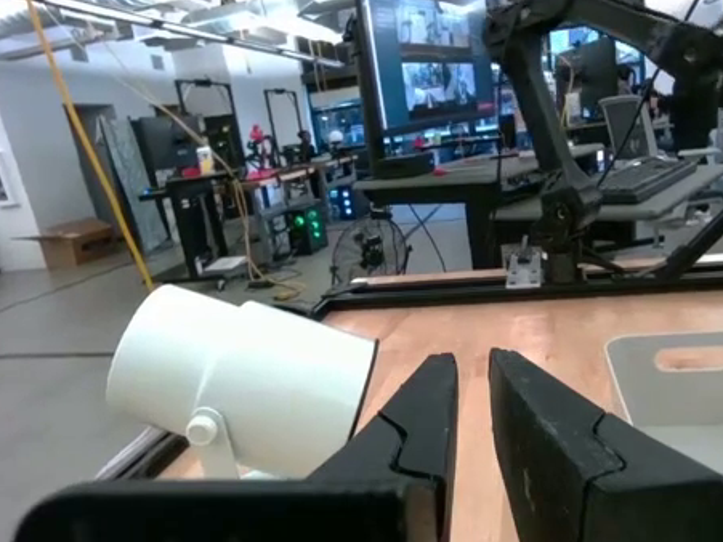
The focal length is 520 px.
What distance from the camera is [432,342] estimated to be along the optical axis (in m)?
0.658

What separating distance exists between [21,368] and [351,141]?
123.27 inches

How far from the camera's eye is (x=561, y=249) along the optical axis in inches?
28.30

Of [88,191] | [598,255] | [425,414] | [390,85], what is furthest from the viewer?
[88,191]

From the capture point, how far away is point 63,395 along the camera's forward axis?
265.3cm

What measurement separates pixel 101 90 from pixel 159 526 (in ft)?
18.265

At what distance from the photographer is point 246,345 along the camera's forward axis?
326 millimetres

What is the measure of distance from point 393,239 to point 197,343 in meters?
3.210

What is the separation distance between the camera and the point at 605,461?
59 millimetres

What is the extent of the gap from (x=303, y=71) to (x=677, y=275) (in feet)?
15.803

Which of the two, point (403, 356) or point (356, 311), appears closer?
point (403, 356)

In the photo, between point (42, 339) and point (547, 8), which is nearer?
point (547, 8)

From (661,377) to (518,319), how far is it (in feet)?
0.961

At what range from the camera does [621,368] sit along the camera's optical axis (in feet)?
1.271

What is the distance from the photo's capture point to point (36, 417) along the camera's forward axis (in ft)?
8.096

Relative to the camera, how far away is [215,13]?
464.5 centimetres

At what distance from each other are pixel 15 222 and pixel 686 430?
237.31 inches

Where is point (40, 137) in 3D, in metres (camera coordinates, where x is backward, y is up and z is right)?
(-5.215, 1.261, -2.992)

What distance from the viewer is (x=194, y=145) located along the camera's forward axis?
4179mm

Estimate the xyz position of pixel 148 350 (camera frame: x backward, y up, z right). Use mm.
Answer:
(-319, -47, -124)

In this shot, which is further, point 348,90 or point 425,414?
point 348,90

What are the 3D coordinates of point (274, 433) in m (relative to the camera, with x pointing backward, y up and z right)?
(-0.313, -0.096, -0.050)

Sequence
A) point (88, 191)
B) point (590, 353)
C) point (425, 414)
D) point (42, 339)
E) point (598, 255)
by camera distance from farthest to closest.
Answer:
1. point (88, 191)
2. point (42, 339)
3. point (598, 255)
4. point (590, 353)
5. point (425, 414)
